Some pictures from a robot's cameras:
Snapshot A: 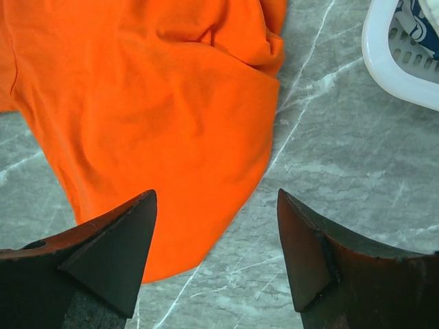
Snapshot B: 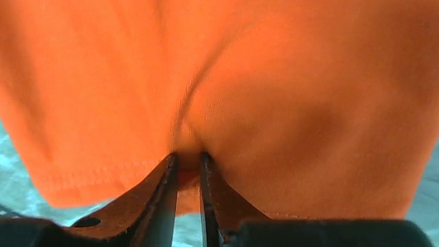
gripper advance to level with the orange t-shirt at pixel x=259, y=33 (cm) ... 1.5
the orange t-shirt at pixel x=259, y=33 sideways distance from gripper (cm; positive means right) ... +2.6
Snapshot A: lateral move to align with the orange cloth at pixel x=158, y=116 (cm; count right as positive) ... -5.8
